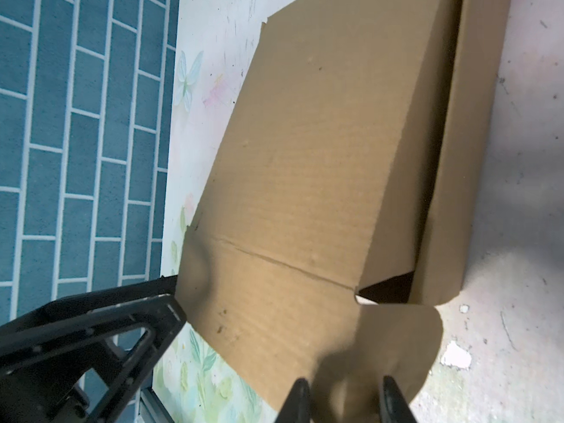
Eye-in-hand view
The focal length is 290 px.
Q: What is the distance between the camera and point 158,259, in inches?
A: roughly 24.7 inches
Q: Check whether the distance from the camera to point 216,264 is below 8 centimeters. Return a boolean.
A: false
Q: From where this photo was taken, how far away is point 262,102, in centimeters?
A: roughly 18.6 centimeters
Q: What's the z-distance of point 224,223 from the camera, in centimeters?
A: roughly 17.4 centimeters
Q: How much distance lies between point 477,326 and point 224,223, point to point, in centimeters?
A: roughly 14.7 centimeters
